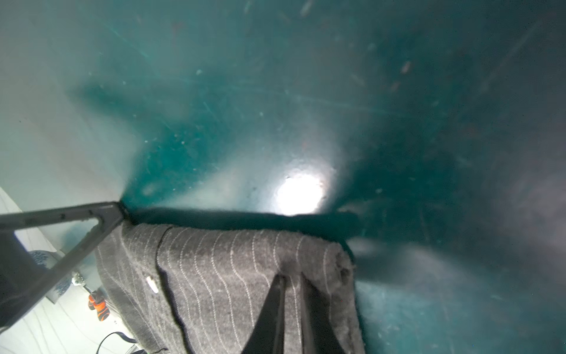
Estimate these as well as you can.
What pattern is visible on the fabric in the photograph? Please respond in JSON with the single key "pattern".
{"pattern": "stripes"}
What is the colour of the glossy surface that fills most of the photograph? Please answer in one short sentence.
The glossy surface is dark green with a teal tone.
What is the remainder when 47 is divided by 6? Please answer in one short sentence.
The remainder is 5.
camera distance: point (330, 155) less than the striped cloth @ (229, 276)? Yes or no?
yes
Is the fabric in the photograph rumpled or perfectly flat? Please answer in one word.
Rumpled
